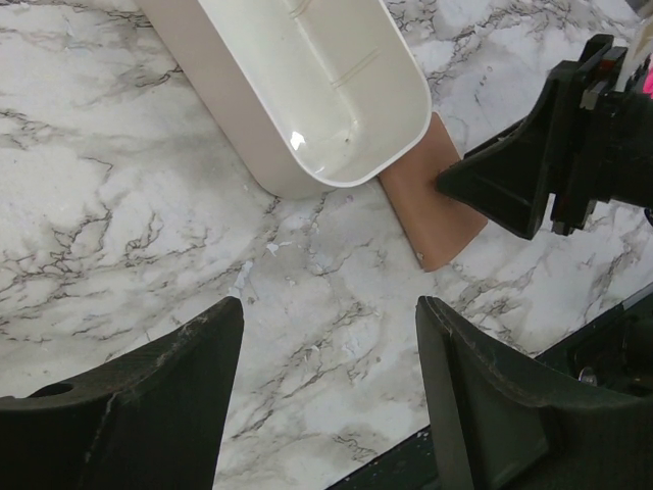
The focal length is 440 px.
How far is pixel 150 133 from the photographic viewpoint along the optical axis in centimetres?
27.4

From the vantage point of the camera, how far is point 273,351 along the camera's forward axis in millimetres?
301

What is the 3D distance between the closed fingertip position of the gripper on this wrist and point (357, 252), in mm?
184

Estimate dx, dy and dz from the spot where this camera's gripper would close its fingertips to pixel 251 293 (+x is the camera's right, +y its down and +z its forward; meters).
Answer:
(-0.051, 0.012, 0.147)

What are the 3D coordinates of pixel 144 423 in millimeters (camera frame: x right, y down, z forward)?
(-31, 30, 77)

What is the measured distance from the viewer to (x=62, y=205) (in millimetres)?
253

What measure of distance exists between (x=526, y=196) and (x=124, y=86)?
0.251 metres

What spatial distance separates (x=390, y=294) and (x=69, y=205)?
0.220 metres

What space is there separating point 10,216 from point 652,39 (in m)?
0.330

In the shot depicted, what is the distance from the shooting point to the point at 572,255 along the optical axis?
0.438 m

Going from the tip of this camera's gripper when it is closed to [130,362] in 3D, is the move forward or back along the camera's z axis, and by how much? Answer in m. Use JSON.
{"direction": "back", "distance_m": 0.058}

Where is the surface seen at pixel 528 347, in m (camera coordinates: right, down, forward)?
(0.192, 0.097, 0.406)

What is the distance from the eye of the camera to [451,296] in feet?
1.209

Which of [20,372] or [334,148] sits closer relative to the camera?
[20,372]

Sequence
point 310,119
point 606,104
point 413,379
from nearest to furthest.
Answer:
1. point 606,104
2. point 310,119
3. point 413,379

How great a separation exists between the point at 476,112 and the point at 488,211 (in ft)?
0.468

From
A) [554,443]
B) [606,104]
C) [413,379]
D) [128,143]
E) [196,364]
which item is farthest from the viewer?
[413,379]

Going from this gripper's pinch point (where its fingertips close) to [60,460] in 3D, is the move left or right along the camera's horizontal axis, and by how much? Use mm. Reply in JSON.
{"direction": "left", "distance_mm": 35}

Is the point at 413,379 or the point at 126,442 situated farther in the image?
the point at 413,379

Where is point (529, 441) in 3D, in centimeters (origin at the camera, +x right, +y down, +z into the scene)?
(2.8, 2.7, 5.8)

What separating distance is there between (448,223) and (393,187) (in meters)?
0.057

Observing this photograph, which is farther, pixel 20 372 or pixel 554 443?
pixel 20 372

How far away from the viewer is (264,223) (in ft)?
0.991

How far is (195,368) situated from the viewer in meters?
0.101

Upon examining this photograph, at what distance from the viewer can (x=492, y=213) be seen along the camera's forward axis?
0.937 feet

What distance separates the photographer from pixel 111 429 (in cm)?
6.7

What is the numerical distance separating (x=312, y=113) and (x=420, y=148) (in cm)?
8.6
